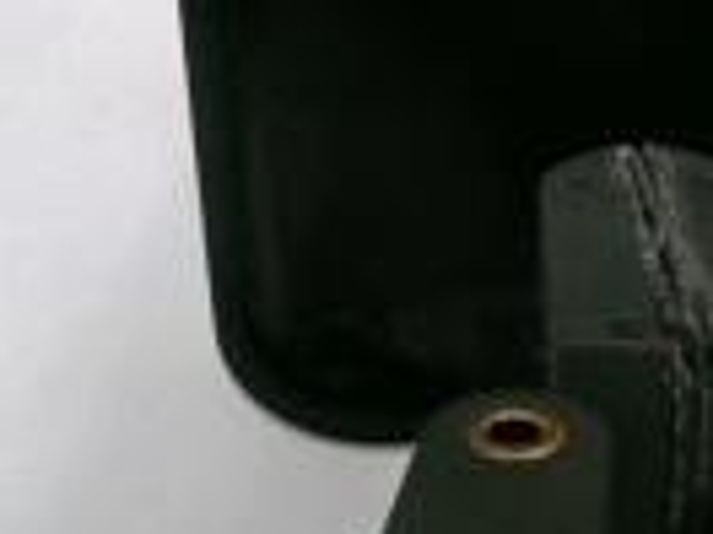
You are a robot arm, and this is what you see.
viewer distance to point (526, 99) (cm):
10
deeper object, point (370, 256) vs point (105, 434):
point (105, 434)
deeper object, point (305, 288) vs point (380, 466):
point (380, 466)
viewer distance to point (137, 261) (cm):
26
point (407, 180) depth from viewpoint (cm):
11
point (105, 434) to point (137, 261) dist (cm):
4
